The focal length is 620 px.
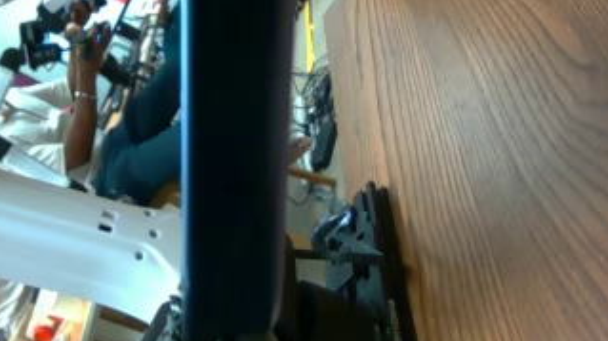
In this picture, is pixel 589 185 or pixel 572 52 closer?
pixel 589 185

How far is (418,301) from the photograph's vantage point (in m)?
0.48

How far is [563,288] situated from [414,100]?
0.829 ft

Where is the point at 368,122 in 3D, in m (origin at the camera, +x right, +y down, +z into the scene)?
(0.065, -0.050, 0.648)

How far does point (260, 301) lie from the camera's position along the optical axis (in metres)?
0.08

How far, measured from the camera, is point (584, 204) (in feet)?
1.26

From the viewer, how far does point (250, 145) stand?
0.235 feet

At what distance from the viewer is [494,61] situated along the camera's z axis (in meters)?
0.51

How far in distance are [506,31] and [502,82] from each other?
4.9cm

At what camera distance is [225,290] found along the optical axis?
7.7cm

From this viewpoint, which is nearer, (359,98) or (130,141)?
(359,98)

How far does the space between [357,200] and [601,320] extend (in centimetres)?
24.7

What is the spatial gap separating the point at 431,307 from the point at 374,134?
0.21 metres

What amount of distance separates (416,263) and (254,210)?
0.43 m

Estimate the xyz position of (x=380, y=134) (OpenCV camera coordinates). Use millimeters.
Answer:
(72, -37, 614)

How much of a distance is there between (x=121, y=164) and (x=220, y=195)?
1930 mm

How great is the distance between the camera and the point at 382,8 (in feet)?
2.37

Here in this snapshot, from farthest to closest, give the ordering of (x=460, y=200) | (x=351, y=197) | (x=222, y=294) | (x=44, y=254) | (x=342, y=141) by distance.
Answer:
(x=342, y=141) → (x=351, y=197) → (x=460, y=200) → (x=44, y=254) → (x=222, y=294)

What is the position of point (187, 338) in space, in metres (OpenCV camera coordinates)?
(-0.015, 0.021, 0.078)

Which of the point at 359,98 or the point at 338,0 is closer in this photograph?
the point at 359,98

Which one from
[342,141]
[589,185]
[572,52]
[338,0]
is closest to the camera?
[589,185]

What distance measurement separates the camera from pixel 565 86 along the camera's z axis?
0.43m

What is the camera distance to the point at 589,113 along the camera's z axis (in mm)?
407
